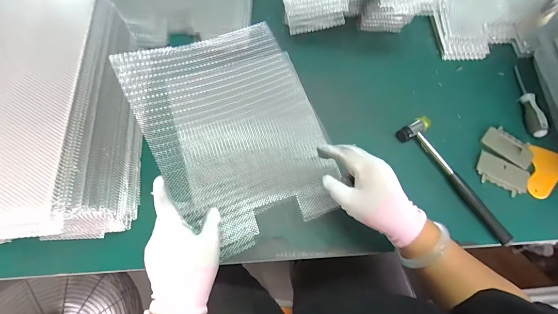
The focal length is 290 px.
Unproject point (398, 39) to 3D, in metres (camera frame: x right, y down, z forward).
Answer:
(0.250, -0.245, 0.611)

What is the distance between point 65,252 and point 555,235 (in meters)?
1.223

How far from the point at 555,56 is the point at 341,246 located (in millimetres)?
505

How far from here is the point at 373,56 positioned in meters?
0.573

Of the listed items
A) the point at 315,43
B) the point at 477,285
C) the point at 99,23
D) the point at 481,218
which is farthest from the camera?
the point at 315,43

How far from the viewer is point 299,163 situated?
48.4cm

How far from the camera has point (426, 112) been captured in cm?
55.3

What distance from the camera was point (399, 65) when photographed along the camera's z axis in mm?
579

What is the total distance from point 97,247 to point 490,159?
1074 mm

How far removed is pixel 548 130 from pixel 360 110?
0.355 meters

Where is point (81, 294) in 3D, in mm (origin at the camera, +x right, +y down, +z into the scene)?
(-561, 389, 830)

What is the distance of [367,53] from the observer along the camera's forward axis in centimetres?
57.1

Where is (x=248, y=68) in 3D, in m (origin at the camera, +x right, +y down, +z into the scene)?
(-0.050, -0.141, 0.471)

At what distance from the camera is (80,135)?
0.357 m

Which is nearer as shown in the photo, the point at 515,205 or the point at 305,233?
the point at 305,233

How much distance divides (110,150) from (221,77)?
196 mm

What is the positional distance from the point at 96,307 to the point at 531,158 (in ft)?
3.663

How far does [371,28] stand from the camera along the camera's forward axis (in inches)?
24.25

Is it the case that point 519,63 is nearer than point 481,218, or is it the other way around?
point 481,218

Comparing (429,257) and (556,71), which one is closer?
(429,257)

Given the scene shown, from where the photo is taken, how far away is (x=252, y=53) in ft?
1.564

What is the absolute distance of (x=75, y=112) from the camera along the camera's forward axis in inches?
13.93

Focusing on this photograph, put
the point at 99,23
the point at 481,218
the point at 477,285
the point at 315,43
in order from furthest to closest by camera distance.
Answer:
1. the point at 315,43
2. the point at 481,218
3. the point at 99,23
4. the point at 477,285
